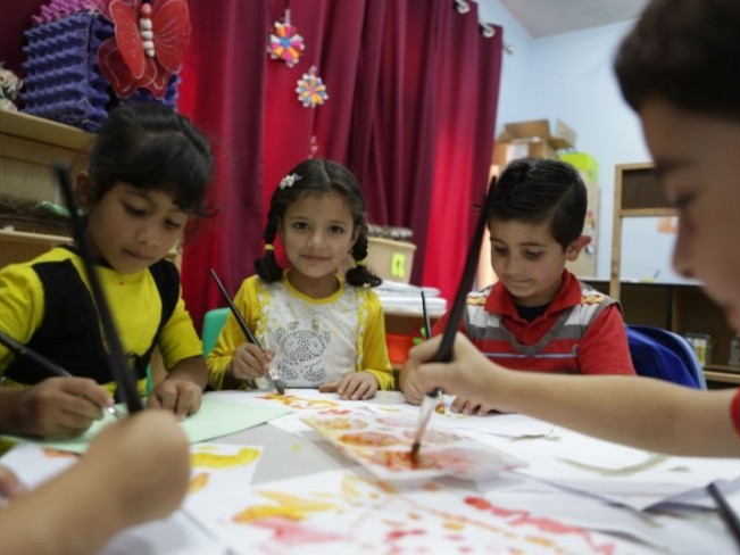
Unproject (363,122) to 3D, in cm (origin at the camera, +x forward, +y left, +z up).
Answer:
(258, 3, 68)

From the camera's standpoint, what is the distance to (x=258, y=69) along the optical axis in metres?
2.07

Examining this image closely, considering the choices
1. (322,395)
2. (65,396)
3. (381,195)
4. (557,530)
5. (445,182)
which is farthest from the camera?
(445,182)

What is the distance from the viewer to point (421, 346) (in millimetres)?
651

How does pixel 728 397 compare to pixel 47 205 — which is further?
pixel 47 205

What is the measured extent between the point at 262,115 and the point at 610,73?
5.75 ft

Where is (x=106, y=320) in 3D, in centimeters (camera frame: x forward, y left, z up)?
(42, 19, -3)

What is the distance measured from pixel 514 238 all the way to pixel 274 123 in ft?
4.59

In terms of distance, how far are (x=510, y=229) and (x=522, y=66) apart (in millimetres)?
3255

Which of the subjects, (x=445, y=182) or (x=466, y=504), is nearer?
(x=466, y=504)

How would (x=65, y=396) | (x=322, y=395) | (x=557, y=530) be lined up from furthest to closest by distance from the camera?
(x=322, y=395) → (x=65, y=396) → (x=557, y=530)

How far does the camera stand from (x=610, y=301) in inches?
46.0

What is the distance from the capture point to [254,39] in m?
2.07

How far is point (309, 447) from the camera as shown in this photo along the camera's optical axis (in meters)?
0.61

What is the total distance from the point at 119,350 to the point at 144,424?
0.07m

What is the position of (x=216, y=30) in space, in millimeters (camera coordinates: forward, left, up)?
(1997, 523, 843)

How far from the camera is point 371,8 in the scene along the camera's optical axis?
2.56 metres

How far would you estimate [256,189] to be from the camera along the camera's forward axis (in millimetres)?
2117

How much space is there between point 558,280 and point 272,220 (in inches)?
27.3

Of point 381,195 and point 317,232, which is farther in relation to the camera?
point 381,195

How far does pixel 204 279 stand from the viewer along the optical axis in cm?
205

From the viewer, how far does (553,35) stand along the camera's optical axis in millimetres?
4037

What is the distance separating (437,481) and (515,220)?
2.37 feet
